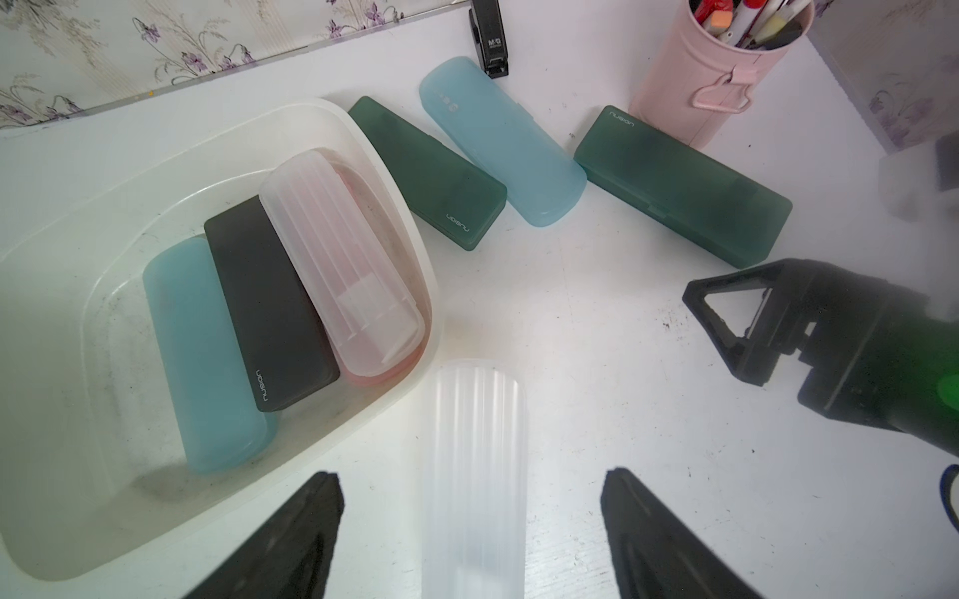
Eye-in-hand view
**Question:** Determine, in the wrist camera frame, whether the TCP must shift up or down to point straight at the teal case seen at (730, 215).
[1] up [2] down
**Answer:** [1] up

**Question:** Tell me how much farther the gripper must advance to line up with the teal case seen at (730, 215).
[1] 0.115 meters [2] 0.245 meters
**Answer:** [2] 0.245 meters

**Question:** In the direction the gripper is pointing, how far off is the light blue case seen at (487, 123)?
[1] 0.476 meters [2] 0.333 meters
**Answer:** [2] 0.333 meters

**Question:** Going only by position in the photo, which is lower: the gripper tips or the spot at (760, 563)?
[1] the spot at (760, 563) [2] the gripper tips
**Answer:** [1] the spot at (760, 563)

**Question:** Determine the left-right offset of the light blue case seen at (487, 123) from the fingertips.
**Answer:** Right 0.014 meters.

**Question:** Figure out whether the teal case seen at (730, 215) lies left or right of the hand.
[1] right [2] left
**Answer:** [1] right

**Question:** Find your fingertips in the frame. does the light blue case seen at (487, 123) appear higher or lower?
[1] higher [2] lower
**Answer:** [1] higher

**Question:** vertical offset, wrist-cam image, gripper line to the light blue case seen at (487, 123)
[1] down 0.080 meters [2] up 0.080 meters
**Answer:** [2] up 0.080 meters

